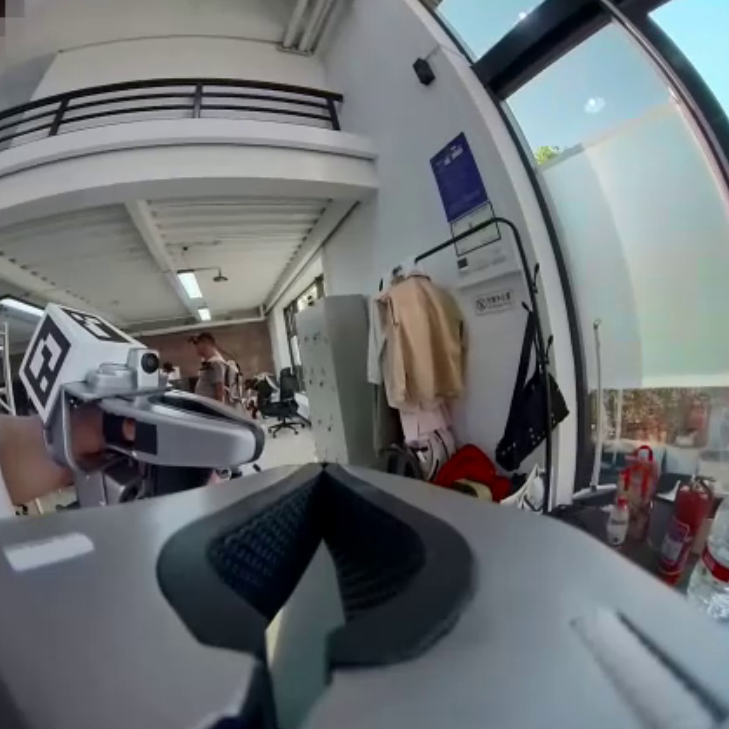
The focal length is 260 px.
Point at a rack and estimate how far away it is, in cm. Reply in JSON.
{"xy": [541, 357], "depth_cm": 87.3}
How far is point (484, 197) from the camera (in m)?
1.18
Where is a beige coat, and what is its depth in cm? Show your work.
Location: (423, 321)
Opposite edges: (416, 275), (428, 405)
Span in the image = sqrt((428 - 416)^2 + (405 - 275)^2) = 131 px
Real span: about 74.3 cm
Distance from the camera = focal length * real span / span in the image = 260 * 74.3 / 131 = 147.5 cm
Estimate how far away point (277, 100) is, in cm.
202.2
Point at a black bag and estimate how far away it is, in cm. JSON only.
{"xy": [528, 425], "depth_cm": 85.5}
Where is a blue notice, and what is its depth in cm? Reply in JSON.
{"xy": [453, 166], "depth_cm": 130.2}
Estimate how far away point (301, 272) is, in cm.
424.0
